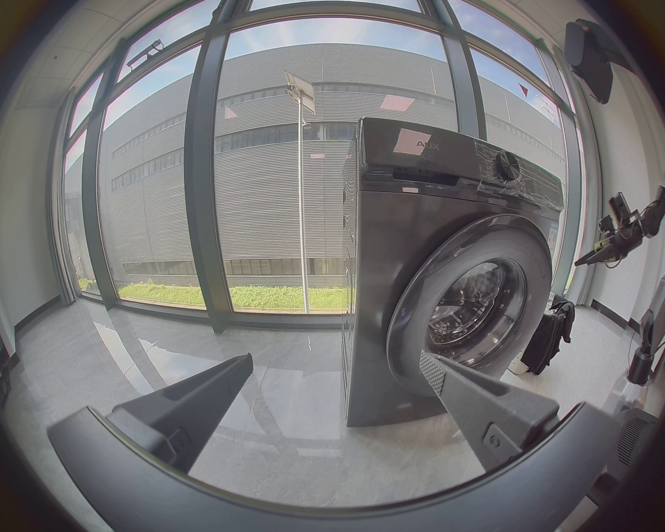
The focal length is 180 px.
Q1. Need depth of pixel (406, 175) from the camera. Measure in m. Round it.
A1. Approx. 0.25 m

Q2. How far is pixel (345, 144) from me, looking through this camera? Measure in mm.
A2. Approx. 803 mm

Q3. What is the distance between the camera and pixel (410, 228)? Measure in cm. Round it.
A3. Approx. 28 cm

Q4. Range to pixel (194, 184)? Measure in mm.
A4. Approx. 711 mm

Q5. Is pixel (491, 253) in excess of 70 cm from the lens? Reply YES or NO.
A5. NO

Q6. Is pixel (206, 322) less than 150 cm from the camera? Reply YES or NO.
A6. YES

